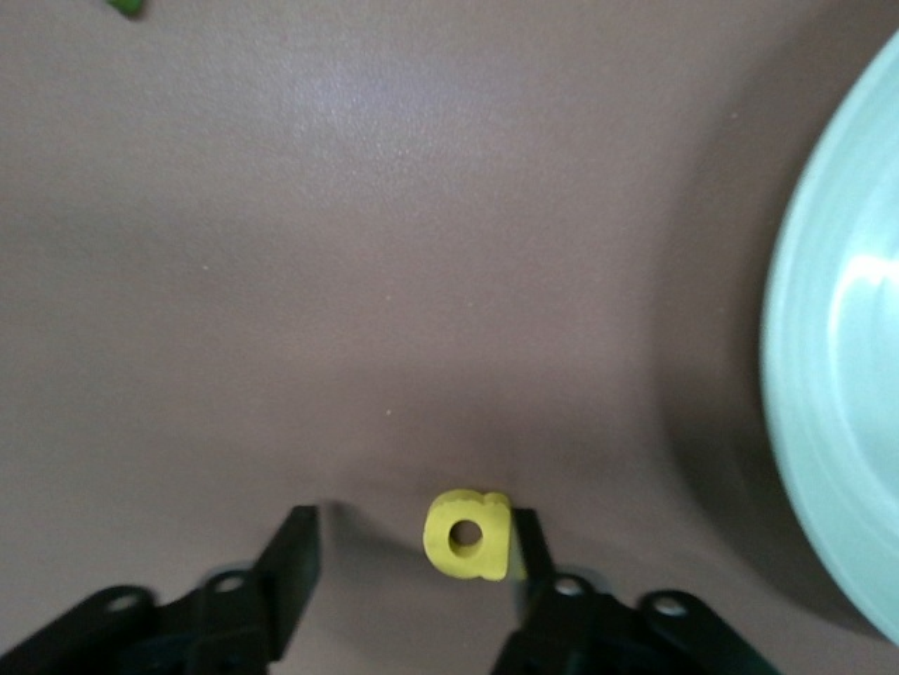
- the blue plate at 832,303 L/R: right
